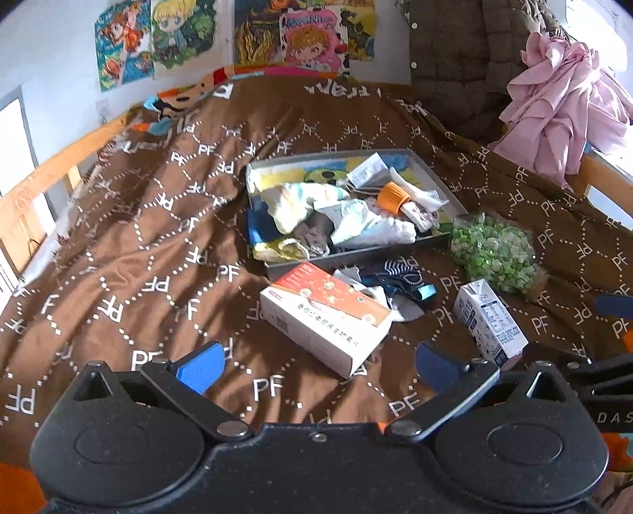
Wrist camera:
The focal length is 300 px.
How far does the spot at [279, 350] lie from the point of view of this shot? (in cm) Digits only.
31.6
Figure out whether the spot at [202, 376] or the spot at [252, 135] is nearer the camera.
spot at [202, 376]
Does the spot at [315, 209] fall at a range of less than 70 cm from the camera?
Yes
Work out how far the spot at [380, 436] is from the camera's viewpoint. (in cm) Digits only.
5.9
